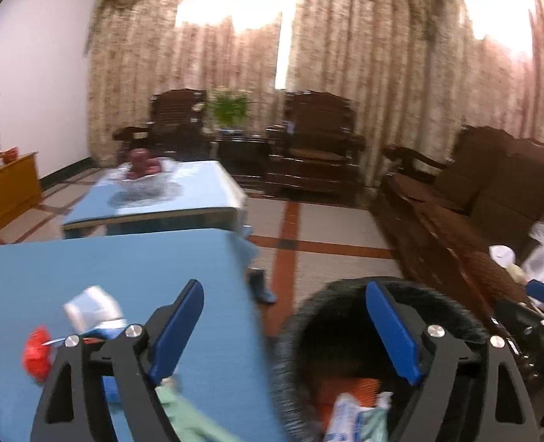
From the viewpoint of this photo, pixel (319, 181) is 2.0 m away.
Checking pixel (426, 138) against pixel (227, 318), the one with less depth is pixel (227, 318).
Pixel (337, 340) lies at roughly 0.4 m from the camera.
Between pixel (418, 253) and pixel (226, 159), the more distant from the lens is pixel (226, 159).
